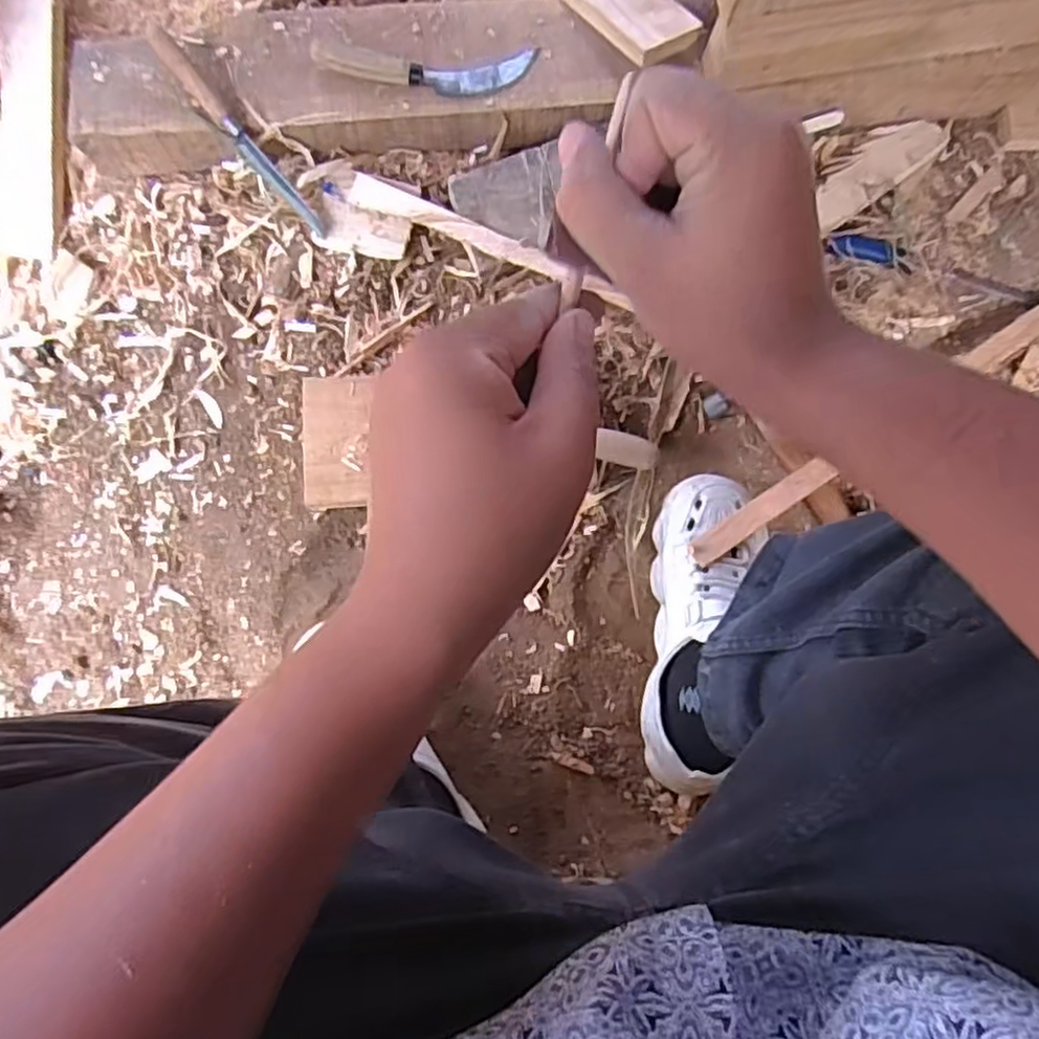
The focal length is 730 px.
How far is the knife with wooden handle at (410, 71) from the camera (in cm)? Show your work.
Edges: (314, 61), (531, 67)
Real span ≈ 20.4 cm
Span in pixels = sqrt((531 - 314)^2 + (67 - 61)^2) = 217 px
Distance = focal length * real span / span in pixels = 730 * 20.4 / 217 = 68.6 cm
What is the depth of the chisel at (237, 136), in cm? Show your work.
Edges: (147, 26), (321, 237)
Real span ≈ 25.3 cm
Span in pixels = sqrt((321 - 147)^2 + (237 - 26)^2) = 273 px
Distance = focal length * real span / span in pixels = 730 * 25.3 / 273 = 67.7 cm
